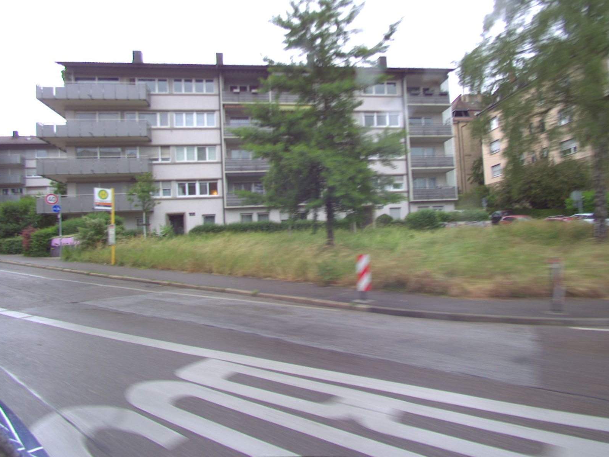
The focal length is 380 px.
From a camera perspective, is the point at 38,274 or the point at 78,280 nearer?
the point at 78,280

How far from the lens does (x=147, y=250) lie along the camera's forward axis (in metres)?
15.7

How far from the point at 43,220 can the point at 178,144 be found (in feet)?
38.3

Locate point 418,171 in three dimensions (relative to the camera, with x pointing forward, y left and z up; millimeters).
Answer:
(35169, -10567, 5090)

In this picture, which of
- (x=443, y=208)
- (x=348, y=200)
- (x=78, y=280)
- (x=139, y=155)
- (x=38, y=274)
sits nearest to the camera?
(x=78, y=280)

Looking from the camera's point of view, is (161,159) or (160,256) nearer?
(160,256)

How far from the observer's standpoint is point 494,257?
33.7ft

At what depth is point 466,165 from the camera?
6570cm

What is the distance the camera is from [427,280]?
28.3 ft

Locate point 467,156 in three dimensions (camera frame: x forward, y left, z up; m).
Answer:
(65.74, -28.22, 12.09)

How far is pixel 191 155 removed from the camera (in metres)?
31.7

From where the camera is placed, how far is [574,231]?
18460 mm

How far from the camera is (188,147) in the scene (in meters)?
31.8

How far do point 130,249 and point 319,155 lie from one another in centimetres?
926

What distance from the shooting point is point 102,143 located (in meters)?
30.8

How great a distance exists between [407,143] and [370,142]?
1.35 metres

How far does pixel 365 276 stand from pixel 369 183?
6637mm

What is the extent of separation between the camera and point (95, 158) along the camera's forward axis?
28.9 metres

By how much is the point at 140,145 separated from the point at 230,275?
24814mm

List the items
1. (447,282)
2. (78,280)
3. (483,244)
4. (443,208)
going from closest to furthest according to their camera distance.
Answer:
(447,282), (78,280), (483,244), (443,208)

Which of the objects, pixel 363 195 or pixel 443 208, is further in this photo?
pixel 443 208

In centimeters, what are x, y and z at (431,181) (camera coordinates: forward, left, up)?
(3582, -1201, 432)

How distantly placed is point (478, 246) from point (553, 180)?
31.4 m
